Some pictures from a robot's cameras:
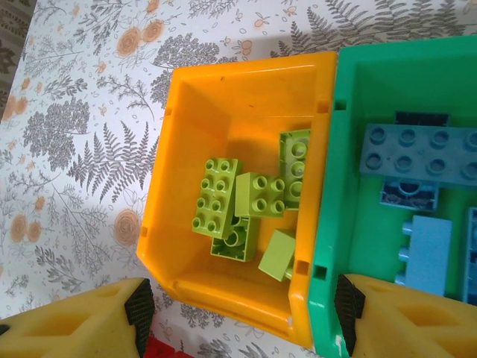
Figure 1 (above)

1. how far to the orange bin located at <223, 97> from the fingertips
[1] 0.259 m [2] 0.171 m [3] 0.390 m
[2] 0.171 m
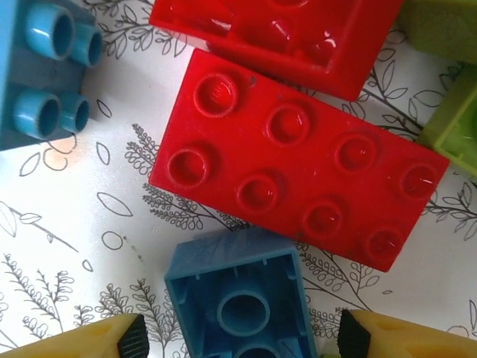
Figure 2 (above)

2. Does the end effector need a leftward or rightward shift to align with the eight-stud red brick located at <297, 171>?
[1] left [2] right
[2] right
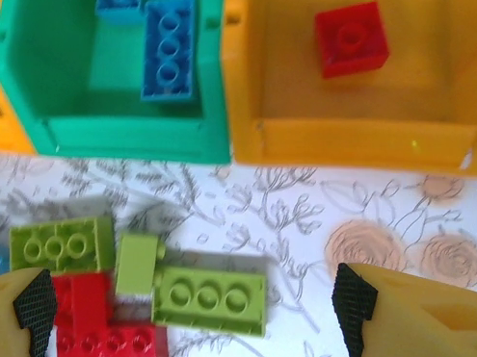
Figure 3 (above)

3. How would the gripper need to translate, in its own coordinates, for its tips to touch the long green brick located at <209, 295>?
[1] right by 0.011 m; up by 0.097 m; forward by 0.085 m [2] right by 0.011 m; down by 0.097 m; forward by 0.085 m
[2] right by 0.011 m; down by 0.097 m; forward by 0.085 m
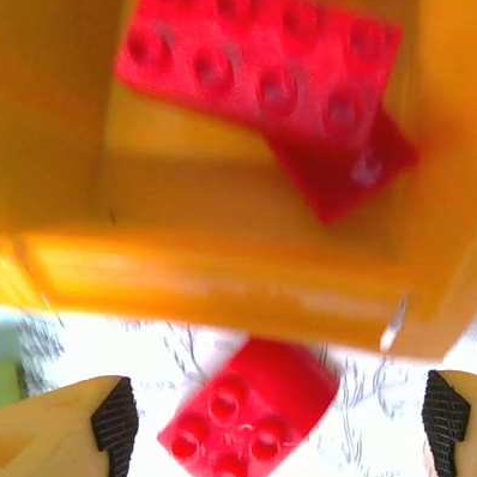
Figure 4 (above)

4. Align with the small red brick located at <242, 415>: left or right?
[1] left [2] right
[1] left
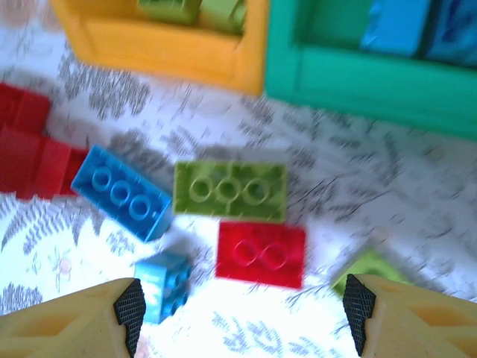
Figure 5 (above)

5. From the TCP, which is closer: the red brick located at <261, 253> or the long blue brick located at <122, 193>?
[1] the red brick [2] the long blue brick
[1] the red brick
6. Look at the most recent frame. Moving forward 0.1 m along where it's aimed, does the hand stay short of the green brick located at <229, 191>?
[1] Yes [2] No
[2] No
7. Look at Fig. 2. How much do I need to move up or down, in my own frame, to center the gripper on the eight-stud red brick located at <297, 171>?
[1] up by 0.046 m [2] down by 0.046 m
[1] up by 0.046 m
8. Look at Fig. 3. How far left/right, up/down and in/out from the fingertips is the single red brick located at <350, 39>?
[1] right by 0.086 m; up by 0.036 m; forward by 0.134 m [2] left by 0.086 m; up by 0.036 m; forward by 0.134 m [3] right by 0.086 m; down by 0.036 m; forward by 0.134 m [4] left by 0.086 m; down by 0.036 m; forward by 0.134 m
[1] right by 0.086 m; up by 0.036 m; forward by 0.134 m
